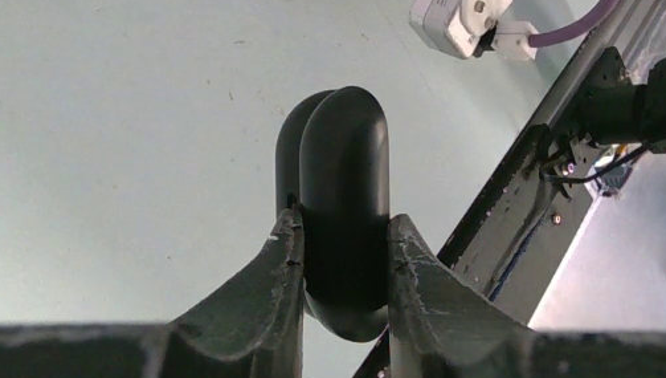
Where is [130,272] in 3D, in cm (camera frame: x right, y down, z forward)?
(-11.9, 4.9, 34.6)

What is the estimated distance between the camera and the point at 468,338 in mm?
73

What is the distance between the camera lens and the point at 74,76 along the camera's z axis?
12.81 inches

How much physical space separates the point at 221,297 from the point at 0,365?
0.06 meters

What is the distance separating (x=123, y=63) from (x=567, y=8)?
48.8 cm

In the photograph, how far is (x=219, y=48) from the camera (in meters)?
0.38

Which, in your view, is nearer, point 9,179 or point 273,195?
point 9,179

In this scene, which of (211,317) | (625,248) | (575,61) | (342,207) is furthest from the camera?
(625,248)

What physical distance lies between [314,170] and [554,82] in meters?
0.54

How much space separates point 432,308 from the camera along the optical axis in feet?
0.28

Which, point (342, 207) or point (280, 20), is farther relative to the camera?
point (280, 20)

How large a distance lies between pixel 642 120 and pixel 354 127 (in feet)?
1.67

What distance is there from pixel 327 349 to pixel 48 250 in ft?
0.67

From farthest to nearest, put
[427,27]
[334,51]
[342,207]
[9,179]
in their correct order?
1. [334,51]
2. [9,179]
3. [427,27]
4. [342,207]

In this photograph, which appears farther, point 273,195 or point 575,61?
point 575,61

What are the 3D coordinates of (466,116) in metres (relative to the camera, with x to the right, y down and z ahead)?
(0.124, -0.068, 0.517)

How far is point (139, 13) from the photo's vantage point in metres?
0.35

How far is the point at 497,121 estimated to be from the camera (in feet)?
1.78

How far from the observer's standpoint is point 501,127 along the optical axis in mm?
547

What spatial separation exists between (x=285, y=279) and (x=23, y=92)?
0.889 feet

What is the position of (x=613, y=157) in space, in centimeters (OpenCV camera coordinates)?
(33.0, -3.7, 65.0)

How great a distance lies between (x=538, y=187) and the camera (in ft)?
1.88

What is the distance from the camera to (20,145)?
311mm
